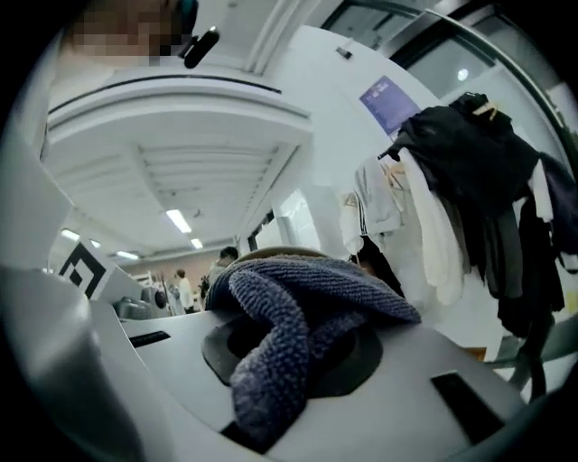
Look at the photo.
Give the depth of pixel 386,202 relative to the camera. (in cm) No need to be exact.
59 centimeters from the camera.
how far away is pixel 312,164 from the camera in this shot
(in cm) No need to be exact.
The camera is 140 centimeters from pixel 312,164.
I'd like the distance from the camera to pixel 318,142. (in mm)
Depth: 1274 millimeters.
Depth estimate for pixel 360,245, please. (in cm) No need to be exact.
79 centimeters or so.
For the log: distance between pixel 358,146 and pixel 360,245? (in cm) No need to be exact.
My estimate is 78 centimeters.
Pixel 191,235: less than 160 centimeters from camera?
Nope
